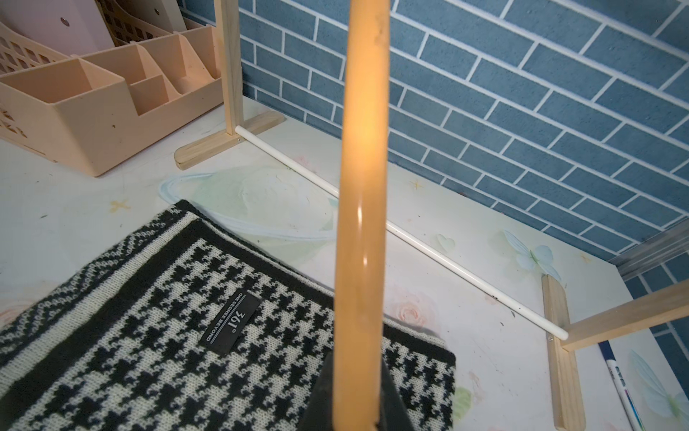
Starting at the black-and-white houndstooth scarf at pixel (106, 362) in the picture, which horizontal direction leads toward the little dark label at pixel (223, 331), left or right?
A. right B. left
A. right
Assuming x increases rightward, does the black-and-white houndstooth scarf at pixel (106, 362) have a smaller x-coordinate than the image's centre pixel?
A. no B. yes
B. yes
